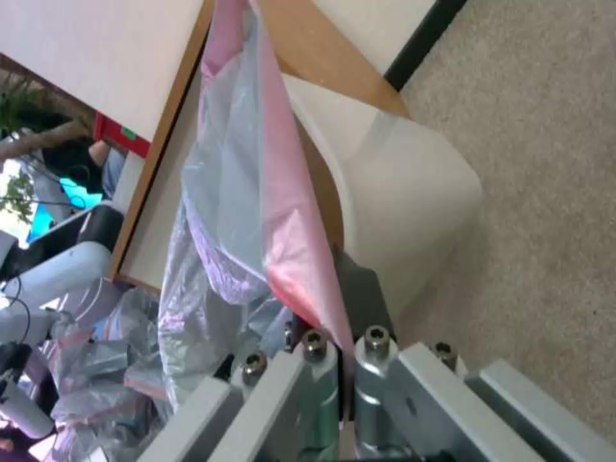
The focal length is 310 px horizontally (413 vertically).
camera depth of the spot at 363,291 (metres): 0.12
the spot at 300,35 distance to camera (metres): 0.48
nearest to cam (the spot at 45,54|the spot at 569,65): spot at 569,65
